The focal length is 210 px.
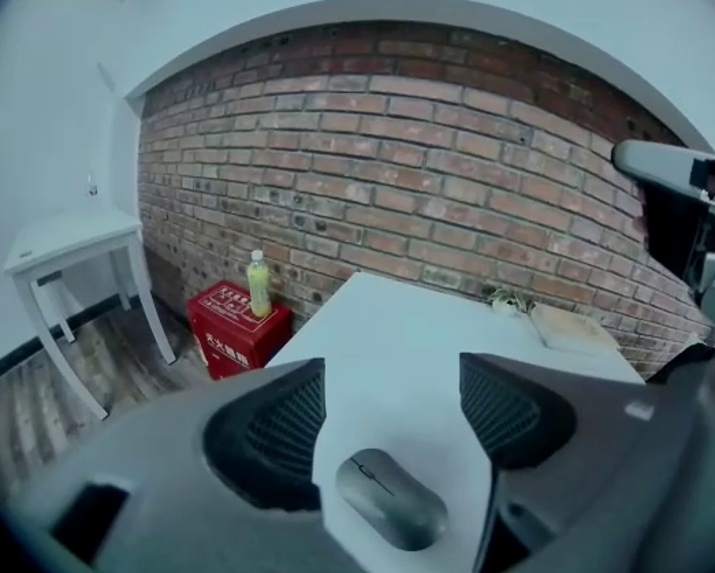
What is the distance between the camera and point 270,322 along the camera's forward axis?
65.6cm

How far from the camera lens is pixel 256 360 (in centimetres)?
61.6

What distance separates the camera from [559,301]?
43.1cm

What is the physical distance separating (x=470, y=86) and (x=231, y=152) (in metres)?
0.758

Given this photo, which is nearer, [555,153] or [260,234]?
[555,153]

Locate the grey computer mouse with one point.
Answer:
(391, 502)

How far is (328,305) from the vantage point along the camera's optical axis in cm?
42.3

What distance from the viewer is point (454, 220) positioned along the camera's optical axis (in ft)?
1.487

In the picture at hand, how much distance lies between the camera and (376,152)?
0.447 m

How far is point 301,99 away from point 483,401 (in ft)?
2.342

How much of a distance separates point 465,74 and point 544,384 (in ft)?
2.012

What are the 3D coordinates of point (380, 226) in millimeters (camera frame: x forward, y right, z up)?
(522, 59, 158)

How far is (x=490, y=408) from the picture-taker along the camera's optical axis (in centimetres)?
6.1

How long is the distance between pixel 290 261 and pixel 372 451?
0.589 metres

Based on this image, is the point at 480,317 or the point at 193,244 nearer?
the point at 480,317

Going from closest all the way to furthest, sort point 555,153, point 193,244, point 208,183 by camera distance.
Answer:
point 555,153 < point 208,183 < point 193,244

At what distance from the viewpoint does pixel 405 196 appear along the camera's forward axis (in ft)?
1.539

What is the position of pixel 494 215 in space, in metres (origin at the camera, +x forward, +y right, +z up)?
(0.414, 0.330, 0.168)
